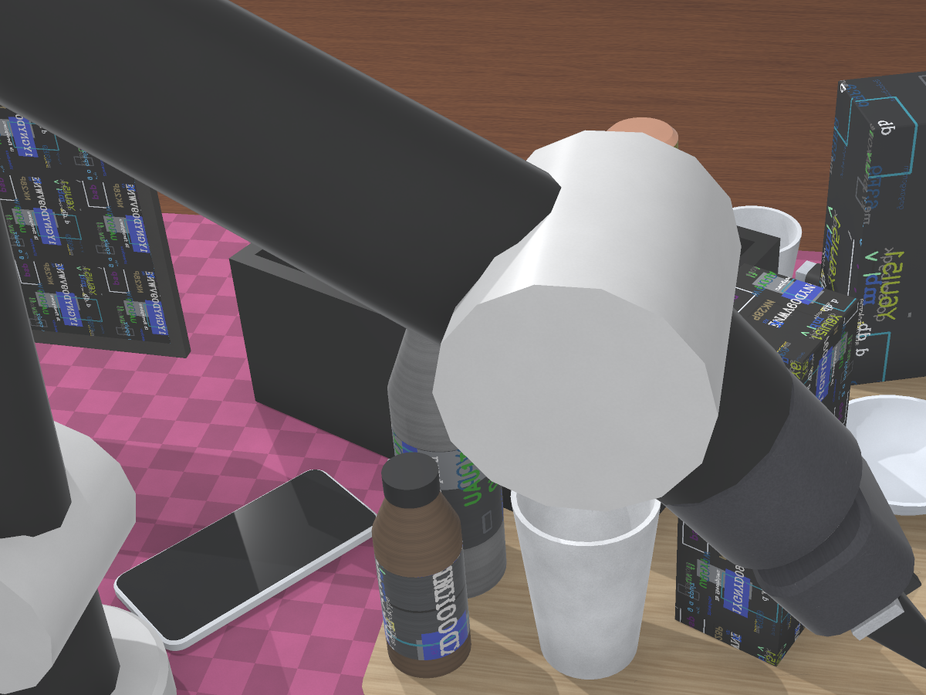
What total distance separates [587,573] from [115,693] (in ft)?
0.858

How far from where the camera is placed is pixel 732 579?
0.805 meters

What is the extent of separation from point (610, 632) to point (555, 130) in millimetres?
2040

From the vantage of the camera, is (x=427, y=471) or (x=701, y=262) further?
(x=427, y=471)

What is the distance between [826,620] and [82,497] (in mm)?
371

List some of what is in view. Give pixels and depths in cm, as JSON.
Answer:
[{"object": "phone", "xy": [245, 558], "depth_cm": 90.8}, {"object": "bottle", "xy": [420, 570], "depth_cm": 78.1}]

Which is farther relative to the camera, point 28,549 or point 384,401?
point 384,401

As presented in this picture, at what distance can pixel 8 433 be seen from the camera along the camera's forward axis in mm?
666

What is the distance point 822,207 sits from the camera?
2478 millimetres

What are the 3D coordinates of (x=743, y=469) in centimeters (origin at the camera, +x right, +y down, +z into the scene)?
(10.0, 4.3, 52.6)

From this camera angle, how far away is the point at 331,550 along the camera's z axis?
0.909 metres

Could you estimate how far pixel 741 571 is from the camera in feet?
2.616

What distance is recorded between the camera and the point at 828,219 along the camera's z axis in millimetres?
1012

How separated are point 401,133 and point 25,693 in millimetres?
409

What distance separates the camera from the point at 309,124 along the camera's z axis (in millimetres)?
496

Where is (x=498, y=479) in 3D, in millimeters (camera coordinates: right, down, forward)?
(12, 46, 512)

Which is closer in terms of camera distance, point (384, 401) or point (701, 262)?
point (701, 262)

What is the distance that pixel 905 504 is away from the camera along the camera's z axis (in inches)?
34.61
